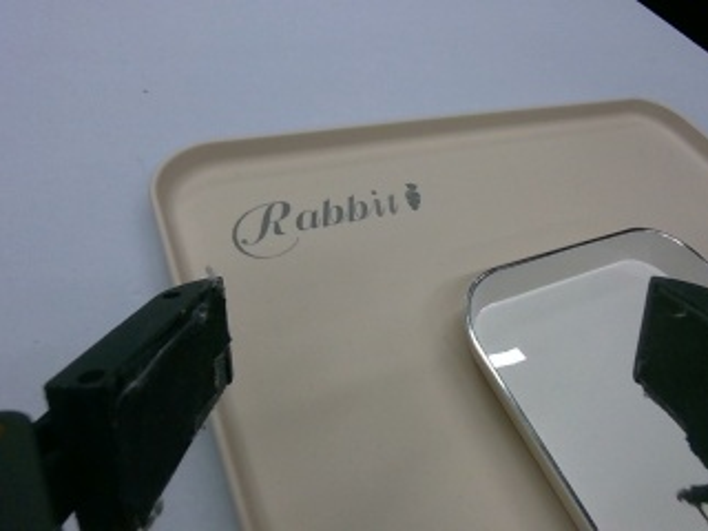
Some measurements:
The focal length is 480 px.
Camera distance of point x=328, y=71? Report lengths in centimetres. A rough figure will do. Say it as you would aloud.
Thirty-two centimetres.

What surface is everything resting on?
a plain, pale bluish-white surface

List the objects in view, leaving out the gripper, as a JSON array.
["beige tray with Rabbit lettering", "white tray with shiny rim"]

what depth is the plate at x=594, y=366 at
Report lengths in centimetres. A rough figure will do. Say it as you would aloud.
Twenty-one centimetres.

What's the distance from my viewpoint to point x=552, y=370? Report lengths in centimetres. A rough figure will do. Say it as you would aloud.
Twenty centimetres.

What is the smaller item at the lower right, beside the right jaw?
a white tray with a shiny rim

